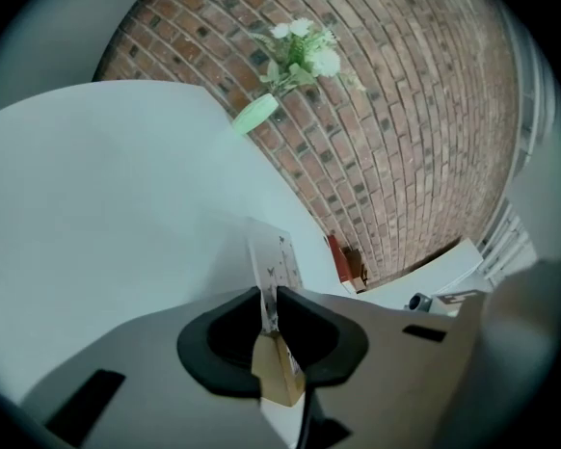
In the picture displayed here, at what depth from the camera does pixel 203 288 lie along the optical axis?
10.3cm

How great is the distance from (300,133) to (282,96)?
119mm

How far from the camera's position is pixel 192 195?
0.434 ft

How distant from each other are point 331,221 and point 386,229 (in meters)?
0.360

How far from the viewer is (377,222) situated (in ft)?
2.218

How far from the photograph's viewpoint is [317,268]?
1.241ft

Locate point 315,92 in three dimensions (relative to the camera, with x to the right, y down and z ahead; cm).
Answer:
(10.6, -36.5, 31.7)

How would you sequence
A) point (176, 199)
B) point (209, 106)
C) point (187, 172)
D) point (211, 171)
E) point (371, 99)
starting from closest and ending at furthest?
point (176, 199) < point (187, 172) < point (211, 171) < point (209, 106) < point (371, 99)

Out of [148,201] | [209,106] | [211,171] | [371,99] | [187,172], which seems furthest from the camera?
[371,99]

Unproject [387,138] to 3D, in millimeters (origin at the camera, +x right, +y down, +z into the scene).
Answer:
(372, -291, 399)

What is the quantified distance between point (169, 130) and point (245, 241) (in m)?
0.172

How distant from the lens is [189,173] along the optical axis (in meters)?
0.139

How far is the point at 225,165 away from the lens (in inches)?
8.36

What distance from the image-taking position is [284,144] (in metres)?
0.420

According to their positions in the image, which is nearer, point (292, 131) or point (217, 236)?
point (217, 236)

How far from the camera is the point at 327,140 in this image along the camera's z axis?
1.359 ft

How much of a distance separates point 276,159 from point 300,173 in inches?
3.90

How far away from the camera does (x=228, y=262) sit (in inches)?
5.38

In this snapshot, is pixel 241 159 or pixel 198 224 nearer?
pixel 198 224

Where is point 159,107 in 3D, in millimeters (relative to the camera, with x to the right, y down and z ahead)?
(-162, -160, 124)

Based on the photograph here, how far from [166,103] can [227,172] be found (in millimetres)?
149

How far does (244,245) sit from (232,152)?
19.2 cm

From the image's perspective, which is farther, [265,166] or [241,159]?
[265,166]
